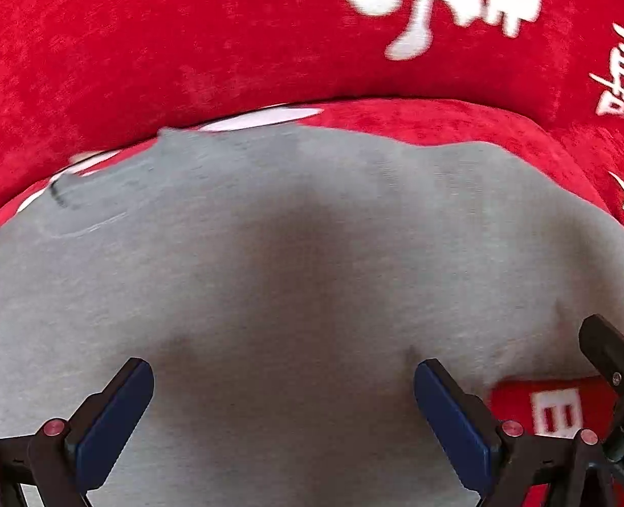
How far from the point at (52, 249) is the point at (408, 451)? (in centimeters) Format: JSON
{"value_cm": 25.2}
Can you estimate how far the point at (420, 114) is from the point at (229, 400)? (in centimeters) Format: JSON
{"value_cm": 24.6}
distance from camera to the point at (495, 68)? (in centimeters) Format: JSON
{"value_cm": 20.0}
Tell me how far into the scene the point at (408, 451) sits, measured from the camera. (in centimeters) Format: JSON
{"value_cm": 9.5}
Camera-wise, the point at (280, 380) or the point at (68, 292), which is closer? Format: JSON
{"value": "point at (280, 380)"}
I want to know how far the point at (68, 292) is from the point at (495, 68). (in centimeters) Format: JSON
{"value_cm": 36.2}
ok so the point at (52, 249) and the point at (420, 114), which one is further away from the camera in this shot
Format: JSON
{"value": "point at (420, 114)"}
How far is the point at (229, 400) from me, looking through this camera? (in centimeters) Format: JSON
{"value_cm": 11.3}
